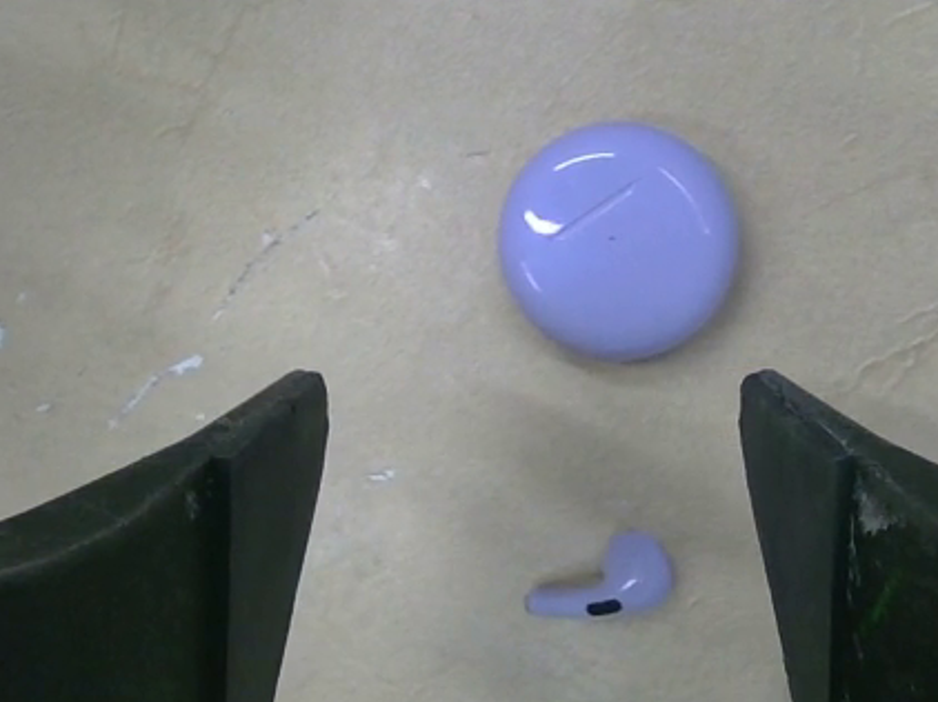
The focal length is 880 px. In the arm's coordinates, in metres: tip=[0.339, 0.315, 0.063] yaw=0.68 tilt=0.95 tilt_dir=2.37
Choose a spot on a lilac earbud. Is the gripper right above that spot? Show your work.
Lilac earbud: at (636, 585)
Going straight down, the gripper lands at: (571, 378)
Error right in the image ≈ 0.015 m
Error up in the image ≈ -0.044 m
Image right, in the arm's axes = (cos(yaw), sin(yaw)) = (cos(0.68), sin(0.68)) = (0.778, 0.629)
Image up, in the arm's axes = (-sin(yaw), cos(yaw)) = (-0.629, 0.778)
Move = error right · image right + error up · image up = 0.015 · (0.778, 0.629) + (-0.044) · (-0.629, 0.778) = (0.039, -0.025) m
Goal = tip + move = (0.339, 0.315) + (0.039, -0.025) = (0.378, 0.290) m
Distance to move = √(0.039² + (-0.025)²) = 0.046 m
Lined up (within 0.02 m)? 0.046 ≥ 0.02, so no
